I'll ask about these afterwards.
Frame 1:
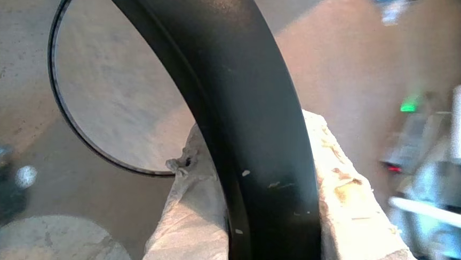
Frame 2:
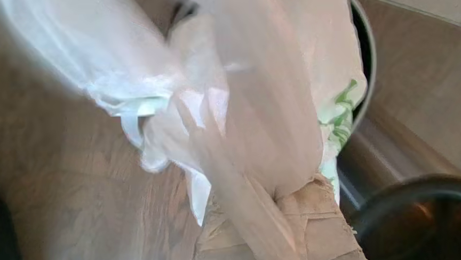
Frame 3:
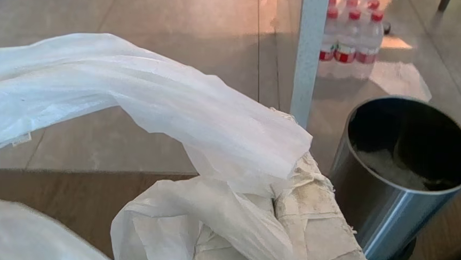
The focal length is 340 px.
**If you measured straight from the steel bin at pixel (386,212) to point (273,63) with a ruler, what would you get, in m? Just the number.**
0.713

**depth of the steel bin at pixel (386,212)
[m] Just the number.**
0.542

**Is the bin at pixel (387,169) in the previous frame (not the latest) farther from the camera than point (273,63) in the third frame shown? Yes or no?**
No

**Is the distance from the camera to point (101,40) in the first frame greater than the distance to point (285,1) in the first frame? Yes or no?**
No

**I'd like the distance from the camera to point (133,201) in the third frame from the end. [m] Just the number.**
0.796

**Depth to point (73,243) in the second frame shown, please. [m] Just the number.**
0.718

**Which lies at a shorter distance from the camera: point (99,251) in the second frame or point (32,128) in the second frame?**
point (32,128) in the second frame

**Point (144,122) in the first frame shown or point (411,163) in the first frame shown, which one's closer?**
point (144,122) in the first frame shown

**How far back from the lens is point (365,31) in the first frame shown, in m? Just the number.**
1.263

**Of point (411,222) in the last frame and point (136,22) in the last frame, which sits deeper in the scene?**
point (136,22) in the last frame

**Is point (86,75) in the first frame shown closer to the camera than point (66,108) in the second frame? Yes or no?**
No

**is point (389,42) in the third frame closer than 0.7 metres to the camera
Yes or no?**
No

